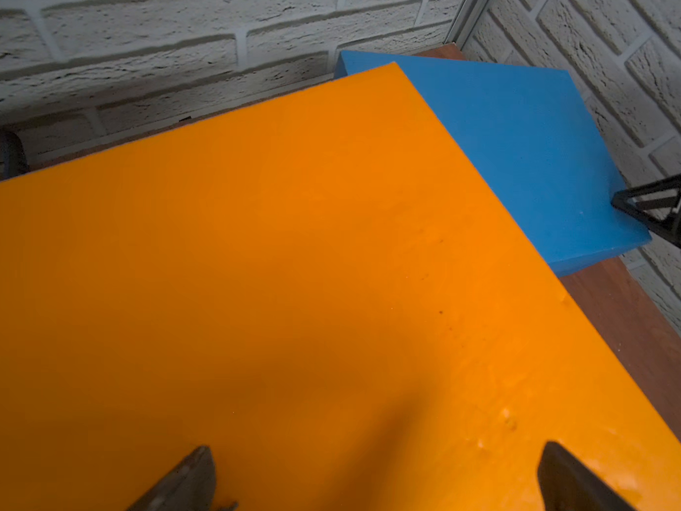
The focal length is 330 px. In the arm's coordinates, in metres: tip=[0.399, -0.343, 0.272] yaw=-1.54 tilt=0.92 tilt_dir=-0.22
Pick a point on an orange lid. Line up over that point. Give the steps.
Orange lid: pixel (273, 270)
Spot straight below the gripper: (365, 447)
Gap right in the picture ≈ -0.035 m
Gap up in the picture ≈ 0.056 m
Picture right, in the arm's axes = (cos(yaw), sin(yaw)) = (cos(-1.54), sin(-1.54)) = (0.031, -1.000)
Picture up, in the arm's axes = (-sin(yaw), cos(yaw)) = (1.000, 0.031)
Move = gap right * picture right + gap up * picture up = -0.035 * (0.031, -1.000) + 0.056 * (1.000, 0.031) = (0.055, 0.037) m
Goal = tip + move = (0.399, -0.343) + (0.055, 0.037) = (0.454, -0.306) m
Length of the move = sqrt(0.055^2 + 0.037^2) = 0.066 m
Lined up before the move (within 0.02 m)? 0.066 >= 0.02, so no
